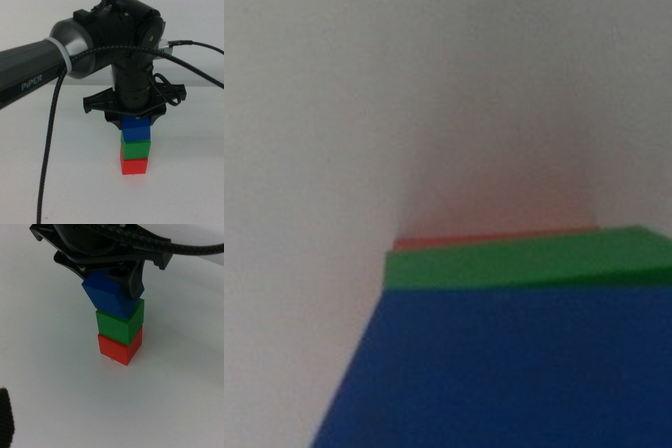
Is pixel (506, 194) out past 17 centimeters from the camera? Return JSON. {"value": true}
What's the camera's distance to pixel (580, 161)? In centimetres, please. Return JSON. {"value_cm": 24.9}
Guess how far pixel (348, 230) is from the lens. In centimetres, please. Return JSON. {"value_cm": 24.8}
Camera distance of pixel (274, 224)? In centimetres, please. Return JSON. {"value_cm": 24.9}
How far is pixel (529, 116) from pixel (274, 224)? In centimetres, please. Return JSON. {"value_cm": 6.6}
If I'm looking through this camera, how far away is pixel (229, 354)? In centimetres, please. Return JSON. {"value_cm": 25.5}
